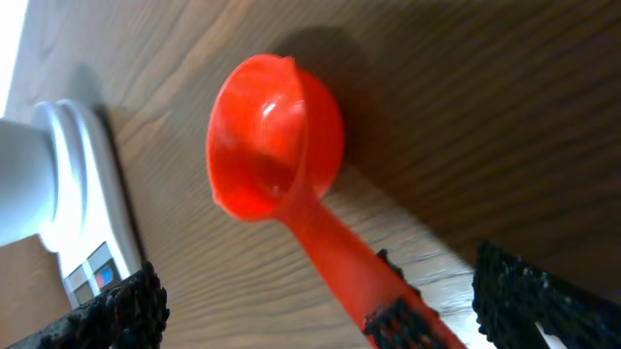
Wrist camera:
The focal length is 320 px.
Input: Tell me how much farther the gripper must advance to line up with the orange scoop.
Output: 0.060m
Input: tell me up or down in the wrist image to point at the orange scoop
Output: up
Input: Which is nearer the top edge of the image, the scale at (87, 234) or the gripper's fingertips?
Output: the scale at (87, 234)
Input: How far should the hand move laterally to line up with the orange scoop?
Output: left by 0.014m
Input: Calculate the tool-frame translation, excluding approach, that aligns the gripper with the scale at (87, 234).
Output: left by 0.194m; down by 0.091m
